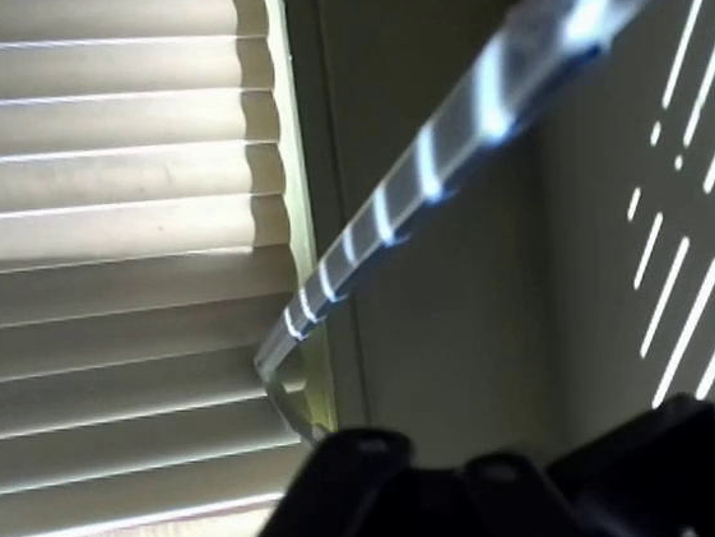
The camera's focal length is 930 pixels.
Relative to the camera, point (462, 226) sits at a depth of 40 centimetres.
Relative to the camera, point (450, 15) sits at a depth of 40 centimetres.
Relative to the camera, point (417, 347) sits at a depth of 39 centimetres.
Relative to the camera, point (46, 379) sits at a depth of 39 centimetres.
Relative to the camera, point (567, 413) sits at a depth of 40 centimetres.
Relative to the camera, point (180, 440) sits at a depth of 39 centimetres.
